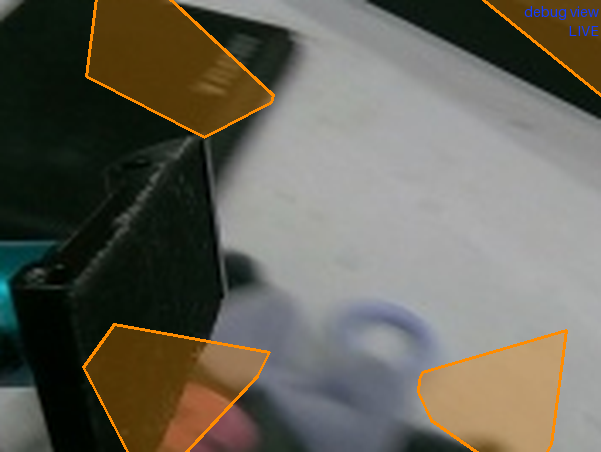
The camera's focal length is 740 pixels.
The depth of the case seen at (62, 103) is 9 in.
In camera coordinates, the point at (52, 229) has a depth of 8 in.
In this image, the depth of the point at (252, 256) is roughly 8 in.
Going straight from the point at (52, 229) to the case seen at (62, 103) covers 2 in.
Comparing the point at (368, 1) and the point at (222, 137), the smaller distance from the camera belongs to the point at (222, 137).
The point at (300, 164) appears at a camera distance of 9 in.
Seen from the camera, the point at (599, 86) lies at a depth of 9 in.
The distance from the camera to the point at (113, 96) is 9 in.
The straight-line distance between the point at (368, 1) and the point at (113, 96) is 4 in.
